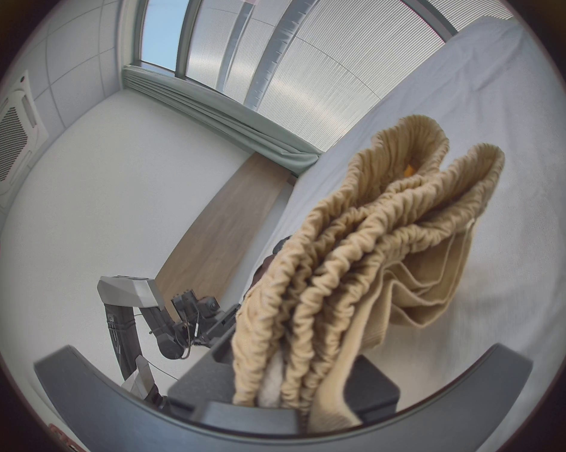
Depth comparison between pixel (x=182, y=253) and pixel (x=243, y=242): which is farther?
pixel (x=243, y=242)

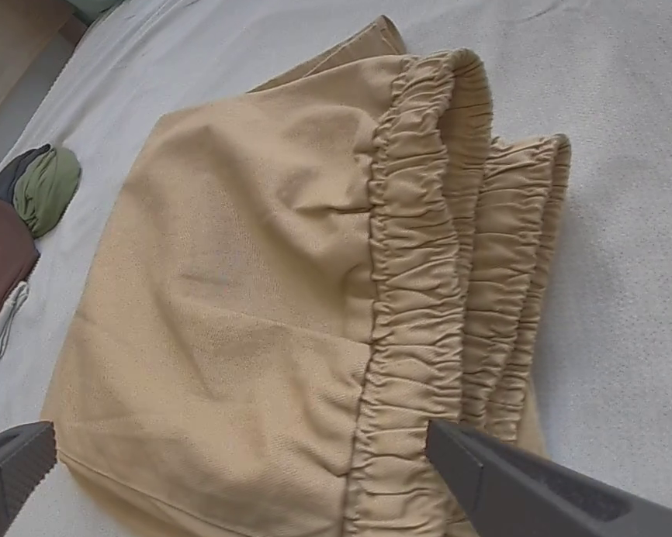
Depth comparison between pixel (x=33, y=14) and pixel (x=470, y=385): which is farther?
pixel (x=33, y=14)

